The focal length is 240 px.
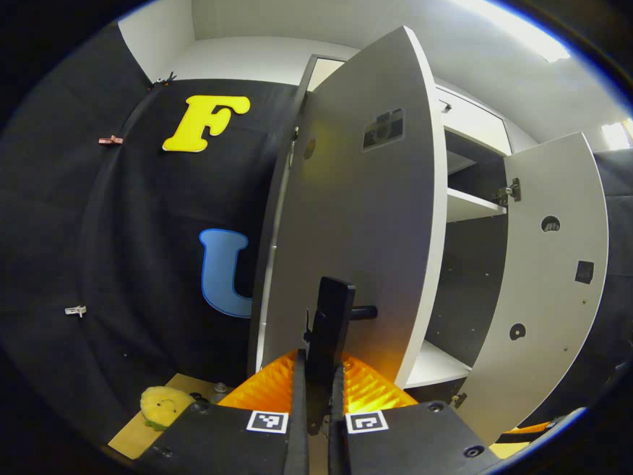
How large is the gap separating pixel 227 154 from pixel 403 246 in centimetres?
68.8

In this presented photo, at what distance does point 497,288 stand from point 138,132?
1.19 m

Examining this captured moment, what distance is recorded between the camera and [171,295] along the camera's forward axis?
591 millimetres

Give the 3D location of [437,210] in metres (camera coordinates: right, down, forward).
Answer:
(0.072, -0.018, 0.123)

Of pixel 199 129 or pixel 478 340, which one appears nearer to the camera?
pixel 478 340

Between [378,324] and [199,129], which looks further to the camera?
[199,129]

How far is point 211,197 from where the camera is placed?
2.095 feet

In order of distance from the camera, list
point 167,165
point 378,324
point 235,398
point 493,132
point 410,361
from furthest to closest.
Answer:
point 167,165, point 493,132, point 378,324, point 410,361, point 235,398

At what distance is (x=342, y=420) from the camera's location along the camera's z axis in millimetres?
59

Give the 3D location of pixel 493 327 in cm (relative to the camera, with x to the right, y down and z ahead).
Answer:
(38.6, 21.8, 35.5)

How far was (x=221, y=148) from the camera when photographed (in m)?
0.65

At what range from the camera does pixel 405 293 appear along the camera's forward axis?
128mm

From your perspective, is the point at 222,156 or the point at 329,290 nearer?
the point at 329,290

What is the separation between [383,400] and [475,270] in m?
0.55

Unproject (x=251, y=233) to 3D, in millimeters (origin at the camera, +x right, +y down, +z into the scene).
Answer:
(-193, -13, 664)

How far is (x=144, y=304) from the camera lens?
564mm

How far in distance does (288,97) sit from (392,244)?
0.84 metres

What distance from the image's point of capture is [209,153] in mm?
641

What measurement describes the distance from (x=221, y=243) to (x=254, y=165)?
11.35 inches

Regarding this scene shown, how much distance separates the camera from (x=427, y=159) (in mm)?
129

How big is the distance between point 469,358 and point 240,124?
3.352 ft

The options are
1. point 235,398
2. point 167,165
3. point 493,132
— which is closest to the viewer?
point 235,398

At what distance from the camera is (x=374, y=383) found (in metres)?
0.09
